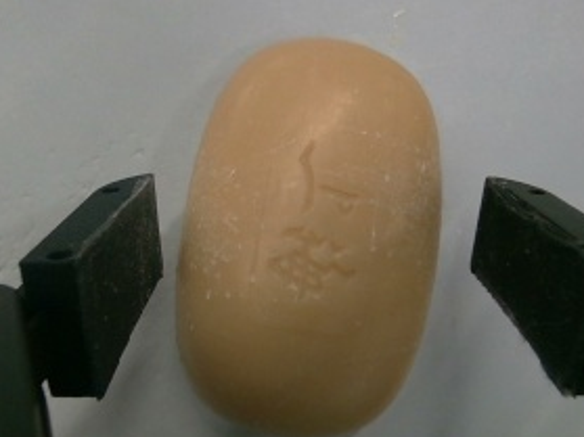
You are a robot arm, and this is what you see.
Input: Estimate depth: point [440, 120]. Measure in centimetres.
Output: About 12.9 centimetres.
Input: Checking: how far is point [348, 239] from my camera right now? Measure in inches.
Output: Its depth is about 3.8 inches.
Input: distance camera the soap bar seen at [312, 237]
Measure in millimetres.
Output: I'd say 95 millimetres.
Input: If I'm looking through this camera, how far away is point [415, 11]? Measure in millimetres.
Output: 133 millimetres.
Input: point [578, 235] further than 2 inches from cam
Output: Yep
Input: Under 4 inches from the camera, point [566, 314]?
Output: Yep
